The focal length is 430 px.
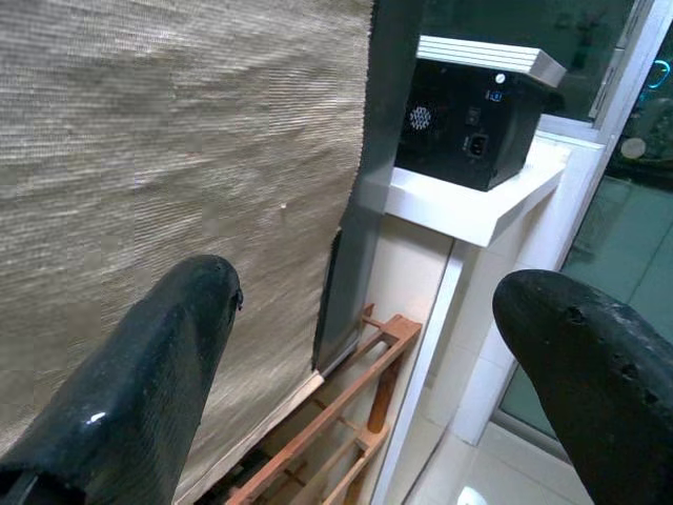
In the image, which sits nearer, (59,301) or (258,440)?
(59,301)

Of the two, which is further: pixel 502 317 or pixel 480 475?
pixel 480 475

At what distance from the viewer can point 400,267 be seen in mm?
531

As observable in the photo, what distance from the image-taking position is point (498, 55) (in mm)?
488

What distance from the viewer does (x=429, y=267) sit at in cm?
51.0

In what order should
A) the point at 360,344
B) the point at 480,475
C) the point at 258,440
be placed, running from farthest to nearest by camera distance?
the point at 480,475, the point at 360,344, the point at 258,440

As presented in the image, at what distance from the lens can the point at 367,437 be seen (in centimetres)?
58.1

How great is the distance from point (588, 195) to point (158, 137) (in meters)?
0.932

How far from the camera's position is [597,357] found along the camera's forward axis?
0.068 m

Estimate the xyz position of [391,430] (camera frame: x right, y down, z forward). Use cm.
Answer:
(8.3, 27.1, 59.7)

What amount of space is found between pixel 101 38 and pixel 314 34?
11.2 centimetres

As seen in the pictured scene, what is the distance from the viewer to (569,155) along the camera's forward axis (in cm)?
83.2

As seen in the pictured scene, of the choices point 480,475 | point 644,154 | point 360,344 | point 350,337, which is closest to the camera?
point 350,337

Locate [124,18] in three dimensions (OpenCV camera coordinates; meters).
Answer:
(-0.068, -0.072, 0.133)

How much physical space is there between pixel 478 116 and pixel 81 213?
1.579ft

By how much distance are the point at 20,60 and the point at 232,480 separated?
29.8 cm

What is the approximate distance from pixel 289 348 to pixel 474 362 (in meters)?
0.834

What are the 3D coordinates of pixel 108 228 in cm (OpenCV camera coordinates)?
(-8.3, -0.5, 15.2)

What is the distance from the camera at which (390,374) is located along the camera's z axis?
55.0 cm

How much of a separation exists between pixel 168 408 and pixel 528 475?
1220mm

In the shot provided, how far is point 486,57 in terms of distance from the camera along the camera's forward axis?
49.5 centimetres

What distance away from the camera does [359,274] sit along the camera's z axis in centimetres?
38.6

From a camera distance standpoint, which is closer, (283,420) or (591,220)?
(283,420)
